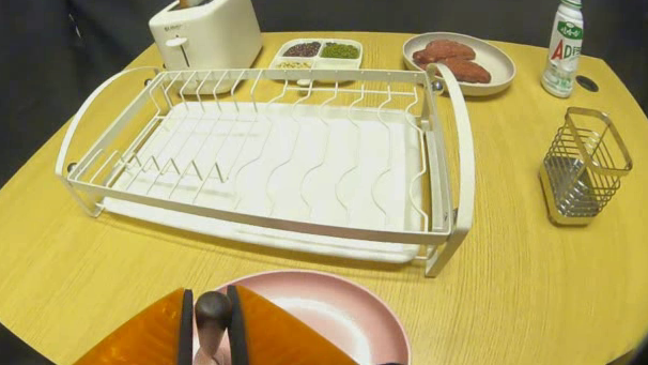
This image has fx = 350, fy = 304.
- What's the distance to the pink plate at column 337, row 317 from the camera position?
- 262 millimetres
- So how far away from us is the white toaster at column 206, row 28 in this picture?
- 437 millimetres
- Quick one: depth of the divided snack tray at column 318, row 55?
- 587 millimetres
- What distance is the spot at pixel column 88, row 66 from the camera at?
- 828 millimetres
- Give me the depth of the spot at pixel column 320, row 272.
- 272 millimetres
